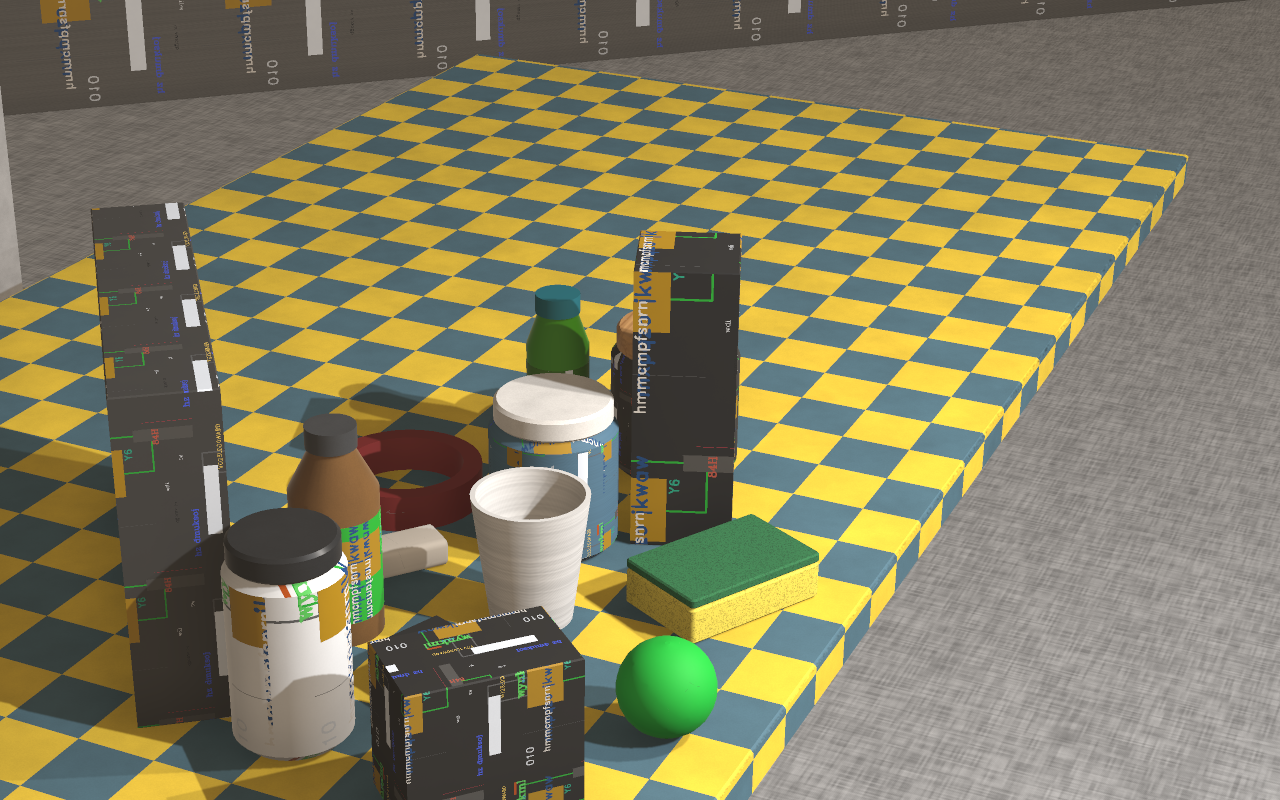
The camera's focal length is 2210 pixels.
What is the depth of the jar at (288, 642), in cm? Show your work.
Physical size ≈ 13.3 cm
Opposite edges: (279, 508), (297, 759)
Apparent size = √((297 − 279)² + (759 − 508)²) = 252 px
Depth = focal length × physical size ÷ apparent size = 2210 × 13.3 ÷ 252 = 116.6 cm
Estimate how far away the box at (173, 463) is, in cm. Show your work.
Physical size ≈ 5.7 cm
Opposite edges: (113, 468), (225, 459)
Apparent size = √((225 − 113)² + (468 − 459)²) = 112 px
Depth = focal length × physical size ÷ apparent size = 2210 × 5.7 ÷ 112 = 112.5 cm
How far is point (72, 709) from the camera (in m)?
1.214
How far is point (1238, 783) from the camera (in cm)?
236.1
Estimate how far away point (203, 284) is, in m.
1.785
